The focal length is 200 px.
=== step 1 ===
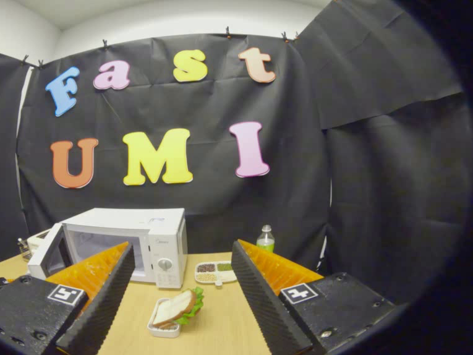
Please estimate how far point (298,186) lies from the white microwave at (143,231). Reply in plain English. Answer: Measured in 3D, the distance from point (298,186) to the white microwave at (143,231) is 77.3 centimetres.
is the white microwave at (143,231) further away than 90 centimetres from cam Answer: no
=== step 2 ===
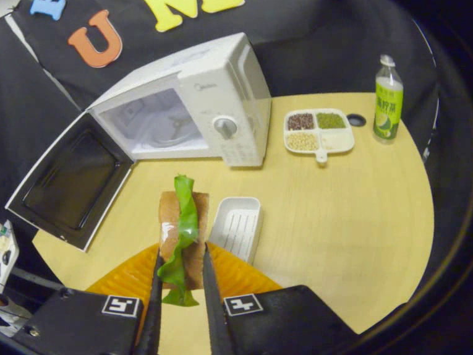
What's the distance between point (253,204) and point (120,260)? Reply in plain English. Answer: Point (120,260) lies at a distance from point (253,204) of about 30.8 centimetres.
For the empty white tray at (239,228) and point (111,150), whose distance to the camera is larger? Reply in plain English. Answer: Comparing how far the empty white tray at (239,228) and point (111,150) are from the camera, the farther is point (111,150).
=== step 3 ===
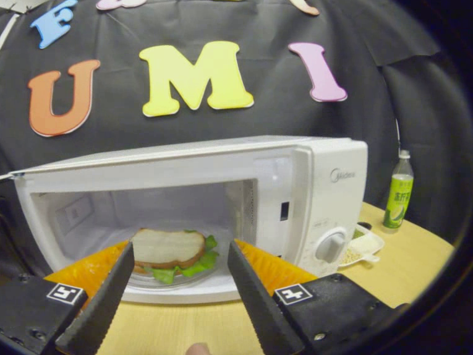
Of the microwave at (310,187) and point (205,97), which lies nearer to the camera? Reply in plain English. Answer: In the depth comparison of the microwave at (310,187) and point (205,97), the closer one is the microwave at (310,187).
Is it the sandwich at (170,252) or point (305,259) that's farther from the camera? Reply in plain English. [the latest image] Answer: Of the sandwich at (170,252) and point (305,259), the camera is farther from the sandwich at (170,252).
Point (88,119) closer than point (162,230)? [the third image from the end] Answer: no
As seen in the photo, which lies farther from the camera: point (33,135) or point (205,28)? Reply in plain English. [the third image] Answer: From the camera's viewpoint, the farther of point (33,135) and point (205,28) is point (205,28).
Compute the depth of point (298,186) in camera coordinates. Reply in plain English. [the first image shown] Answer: The estimated depth of point (298,186) from the camera is 99.8 centimetres.
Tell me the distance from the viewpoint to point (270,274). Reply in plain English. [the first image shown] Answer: The estimated depth of point (270,274) from the camera is 10.5 centimetres.
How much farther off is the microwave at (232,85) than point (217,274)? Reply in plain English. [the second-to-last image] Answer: The range offset of the microwave at (232,85) beyond point (217,274) is 15.4 centimetres.
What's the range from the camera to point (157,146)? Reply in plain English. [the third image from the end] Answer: Point (157,146) has a depth from the camera of 91.6 centimetres.
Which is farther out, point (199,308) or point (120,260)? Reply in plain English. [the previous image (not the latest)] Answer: For point (199,308) versus point (120,260), the deeper object is point (120,260).
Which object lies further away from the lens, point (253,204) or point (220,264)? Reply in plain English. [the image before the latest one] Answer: Of the pair point (253,204) and point (220,264), the one farther out is point (253,204).
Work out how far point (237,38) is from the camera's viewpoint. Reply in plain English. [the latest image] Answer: Relative to the camera, point (237,38) sits at a depth of 55.5 centimetres.
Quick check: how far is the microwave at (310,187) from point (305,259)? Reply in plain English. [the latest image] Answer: Taking depth into account, the microwave at (310,187) and point (305,259) are 9.3 centimetres apart.
